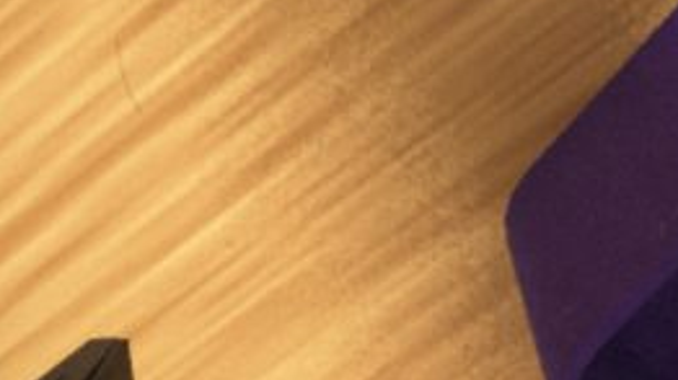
Taking depth into account, the spot at (480, 24) and the spot at (650, 202) are 63 millimetres apart.
The depth of the spot at (11, 99) is 220 millimetres.
distance from the spot at (65, 68) to the spot at (91, 76) is roughly 5 millimetres
The vector from the spot at (11, 99) to the spot at (32, 151) has a length of 11 millimetres.
The distance between the lens and the spot at (91, 76) is 218 millimetres.
